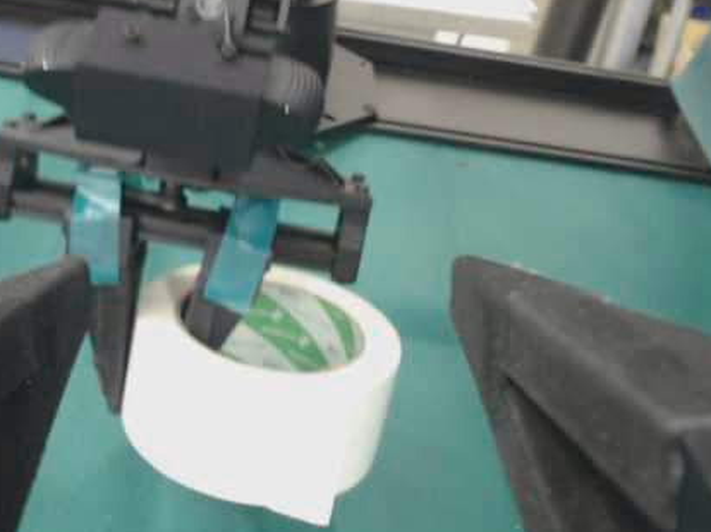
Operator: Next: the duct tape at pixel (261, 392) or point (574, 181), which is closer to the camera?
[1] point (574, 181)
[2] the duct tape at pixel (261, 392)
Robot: [2] the duct tape at pixel (261, 392)
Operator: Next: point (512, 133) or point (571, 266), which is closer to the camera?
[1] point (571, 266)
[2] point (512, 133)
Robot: [1] point (571, 266)
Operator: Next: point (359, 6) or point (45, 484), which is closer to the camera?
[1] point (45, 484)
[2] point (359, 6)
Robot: [1] point (45, 484)
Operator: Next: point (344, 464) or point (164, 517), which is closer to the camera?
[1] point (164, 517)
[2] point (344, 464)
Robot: [2] point (344, 464)
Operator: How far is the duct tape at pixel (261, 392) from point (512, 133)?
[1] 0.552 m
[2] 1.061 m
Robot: [1] 0.552 m
